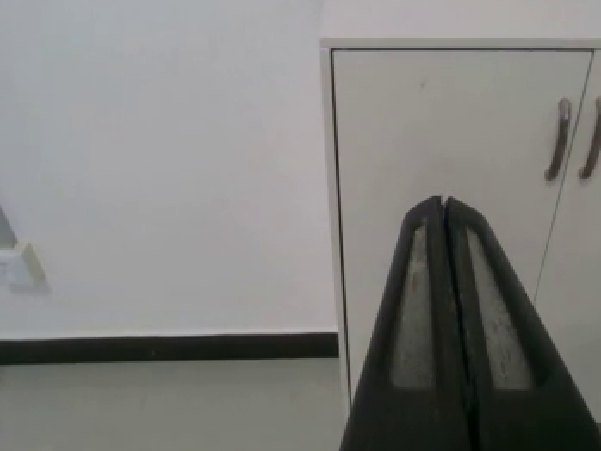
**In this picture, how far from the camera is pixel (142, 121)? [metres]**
0.936 meters

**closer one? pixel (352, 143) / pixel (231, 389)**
pixel (352, 143)

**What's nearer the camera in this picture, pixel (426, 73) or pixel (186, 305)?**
pixel (426, 73)

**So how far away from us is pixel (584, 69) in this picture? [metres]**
0.518 meters

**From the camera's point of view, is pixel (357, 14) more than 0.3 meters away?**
yes

